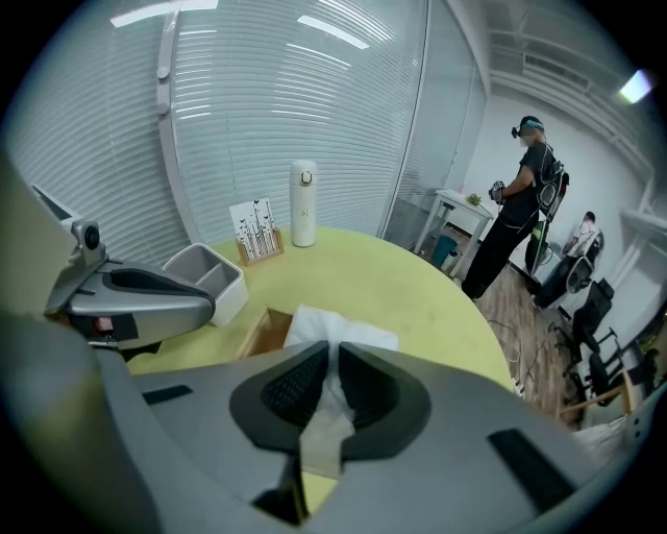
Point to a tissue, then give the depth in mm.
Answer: (336, 324), 127 millimetres
